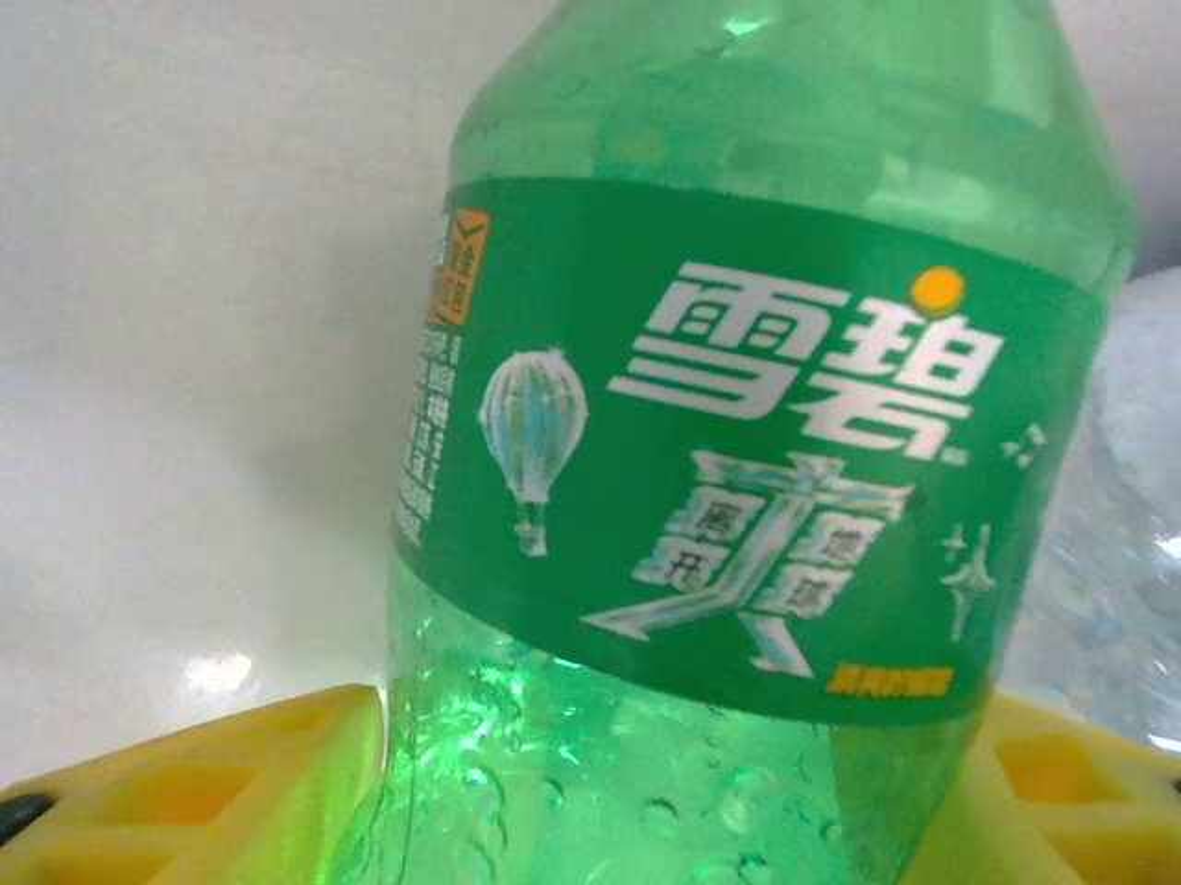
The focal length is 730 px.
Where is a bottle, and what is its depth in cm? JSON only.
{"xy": [781, 262], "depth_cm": 5.2}
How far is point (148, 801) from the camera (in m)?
0.068
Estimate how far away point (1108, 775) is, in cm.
6.4
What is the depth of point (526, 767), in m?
0.060
